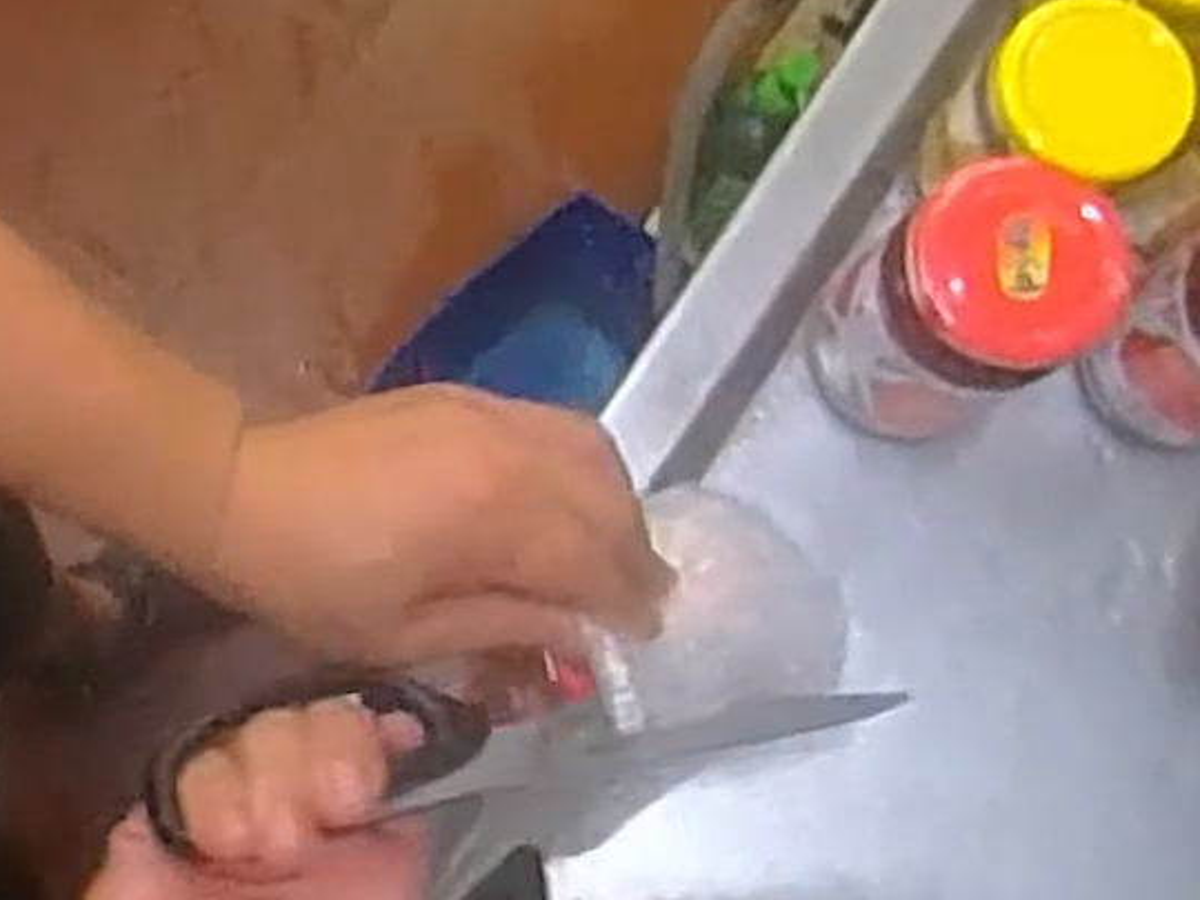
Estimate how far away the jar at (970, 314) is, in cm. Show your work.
Endpoints: (826, 401), (1111, 202)
True size ≈ 11.6 cm
Size in the image = sqrt((1111 - 826)^2 + (401 - 202)^2) = 348 px
Focal length ≈ 1640 px
Depth = focal length * true size / size in the image = 1640 * 11.6 / 348 = 54.7 cm
